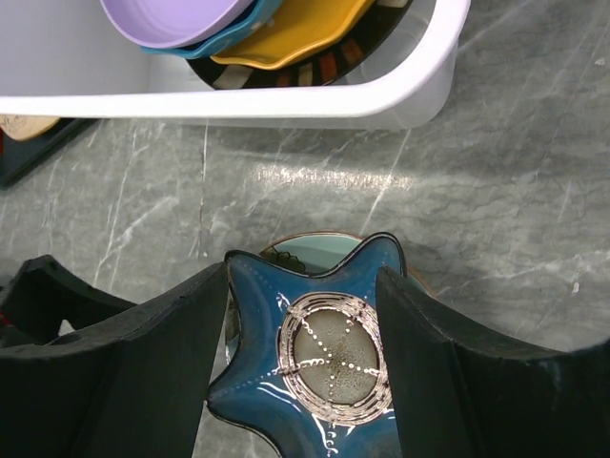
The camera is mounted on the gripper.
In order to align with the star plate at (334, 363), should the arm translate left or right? Right!
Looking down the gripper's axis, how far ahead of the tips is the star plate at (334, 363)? Roughly 0.024 m ahead of the tips.
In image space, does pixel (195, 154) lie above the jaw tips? Yes.
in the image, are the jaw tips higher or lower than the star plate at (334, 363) In the image, the jaw tips appear higher than the star plate at (334, 363).
